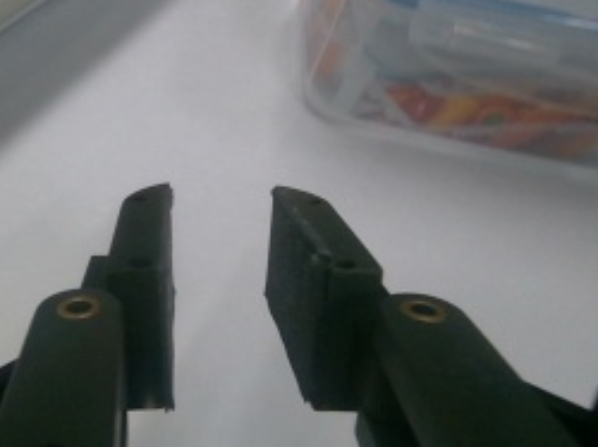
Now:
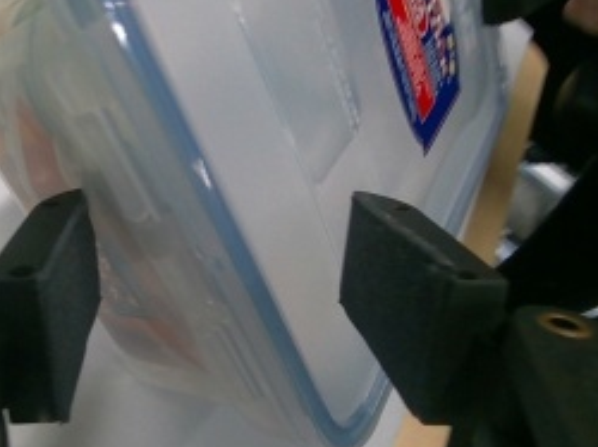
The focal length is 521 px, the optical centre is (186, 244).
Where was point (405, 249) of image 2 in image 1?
on the gripper
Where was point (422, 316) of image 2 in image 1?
on the gripper
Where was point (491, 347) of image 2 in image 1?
on the gripper
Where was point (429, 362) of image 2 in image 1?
on the gripper
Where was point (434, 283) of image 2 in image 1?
on the gripper
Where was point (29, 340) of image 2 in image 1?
on the gripper
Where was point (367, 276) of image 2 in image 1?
on the gripper
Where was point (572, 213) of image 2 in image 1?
out of view
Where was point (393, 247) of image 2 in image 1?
on the gripper
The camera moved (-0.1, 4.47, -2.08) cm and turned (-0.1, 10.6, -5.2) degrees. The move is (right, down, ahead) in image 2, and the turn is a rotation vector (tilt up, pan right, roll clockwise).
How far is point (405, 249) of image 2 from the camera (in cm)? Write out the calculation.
In image 1: it moves with the camera, so can't triangulate
Estimated depth ≈ 8.7 cm
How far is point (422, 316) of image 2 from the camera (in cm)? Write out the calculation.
In image 1: it moves with the camera, so can't triangulate
Estimated depth ≈ 8.2 cm
